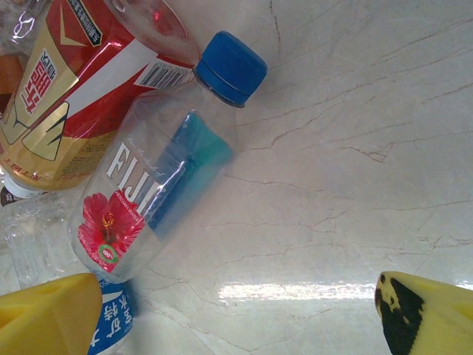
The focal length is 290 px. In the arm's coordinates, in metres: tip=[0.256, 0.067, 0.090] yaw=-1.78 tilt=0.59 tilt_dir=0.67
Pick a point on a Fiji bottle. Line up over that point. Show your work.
Fiji bottle: at (158, 192)
Spot straight below the gripper: (302, 227)
Offset right in the image ≈ -0.056 m
Offset up in the image ≈ 0.024 m
Image right, in the arm's axes = (cos(yaw), sin(yaw)) = (cos(-1.78), sin(-1.78)) = (-0.208, -0.978)
Image up, in the arm's axes = (-sin(yaw), cos(yaw)) = (0.978, -0.208)
Move = offset right × image right + offset up × image up = -0.056 × (-0.208, -0.978) + 0.024 × (0.978, -0.208) = (0.035, 0.050) m
Goal = tip + move = (0.256, 0.067) + (0.035, 0.050) = (0.291, 0.117) m
Distance to move = √(0.035² + 0.050²) = 0.061 m
Already lined up (within 0.02 m)? 0.061 ≥ 0.02, so no
